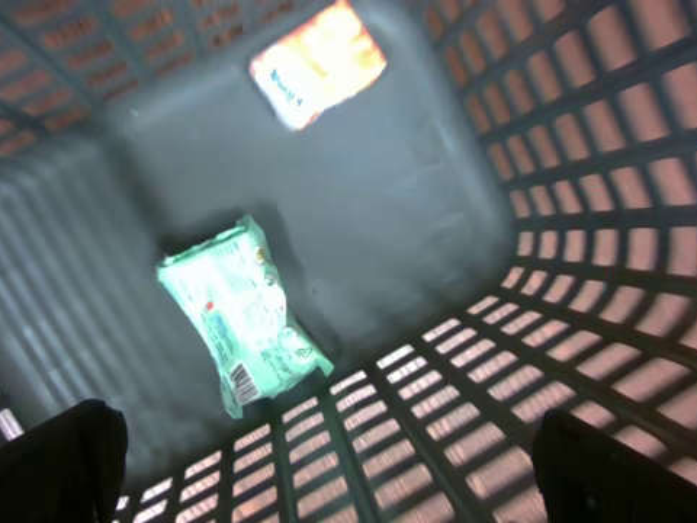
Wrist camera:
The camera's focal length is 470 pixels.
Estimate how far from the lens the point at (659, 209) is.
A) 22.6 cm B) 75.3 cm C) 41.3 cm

A

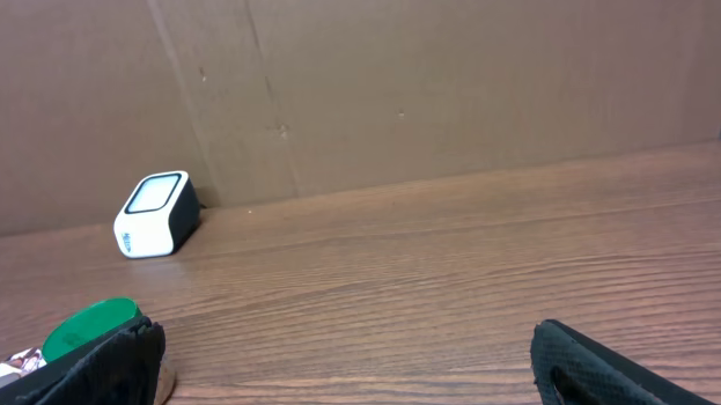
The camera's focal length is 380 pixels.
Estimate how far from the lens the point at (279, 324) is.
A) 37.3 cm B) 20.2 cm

A

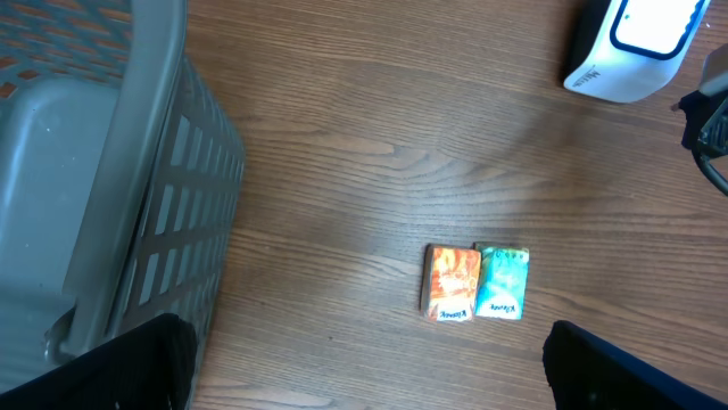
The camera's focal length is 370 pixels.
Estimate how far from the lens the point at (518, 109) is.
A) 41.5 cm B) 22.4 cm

A

